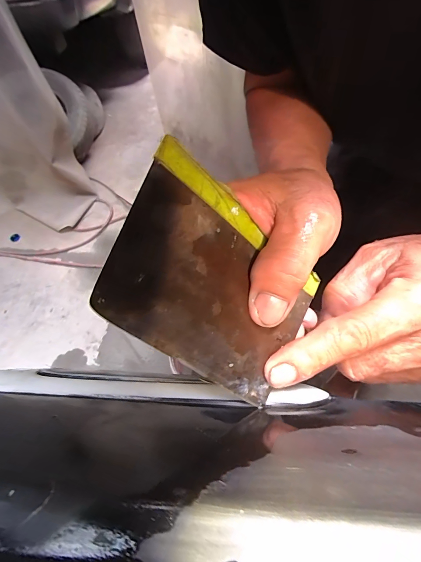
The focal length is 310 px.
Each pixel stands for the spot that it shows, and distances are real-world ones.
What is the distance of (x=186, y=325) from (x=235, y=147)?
127.3 cm

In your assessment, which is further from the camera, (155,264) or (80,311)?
(80,311)

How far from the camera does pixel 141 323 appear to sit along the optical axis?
127 millimetres

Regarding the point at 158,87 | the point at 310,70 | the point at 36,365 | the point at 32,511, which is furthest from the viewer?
the point at 158,87

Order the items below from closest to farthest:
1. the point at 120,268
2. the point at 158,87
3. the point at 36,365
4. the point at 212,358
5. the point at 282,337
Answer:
the point at 120,268 → the point at 212,358 → the point at 282,337 → the point at 36,365 → the point at 158,87

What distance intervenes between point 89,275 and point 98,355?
381 millimetres

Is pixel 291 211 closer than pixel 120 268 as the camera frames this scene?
No

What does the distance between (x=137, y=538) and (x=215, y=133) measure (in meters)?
1.435

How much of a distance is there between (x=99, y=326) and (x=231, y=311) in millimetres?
1110

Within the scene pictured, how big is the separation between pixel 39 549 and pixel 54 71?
80.40 inches

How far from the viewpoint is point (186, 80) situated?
4.261 feet

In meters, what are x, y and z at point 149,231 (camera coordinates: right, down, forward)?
(-0.026, -0.022, 0.133)

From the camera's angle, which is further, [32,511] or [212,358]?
[212,358]

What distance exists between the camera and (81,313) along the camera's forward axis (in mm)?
1196

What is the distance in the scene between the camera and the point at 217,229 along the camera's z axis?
15.5 centimetres

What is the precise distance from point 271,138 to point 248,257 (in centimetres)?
16.4

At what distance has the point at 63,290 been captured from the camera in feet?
4.263

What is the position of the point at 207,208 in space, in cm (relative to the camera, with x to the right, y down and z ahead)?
(-0.1, -3.6, 15.2)

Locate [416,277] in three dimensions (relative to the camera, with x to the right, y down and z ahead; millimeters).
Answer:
(105, -2, 157)

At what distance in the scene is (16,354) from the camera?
1127 millimetres

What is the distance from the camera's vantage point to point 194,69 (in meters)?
1.244

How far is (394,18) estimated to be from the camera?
7.25 inches

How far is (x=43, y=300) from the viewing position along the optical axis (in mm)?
1278
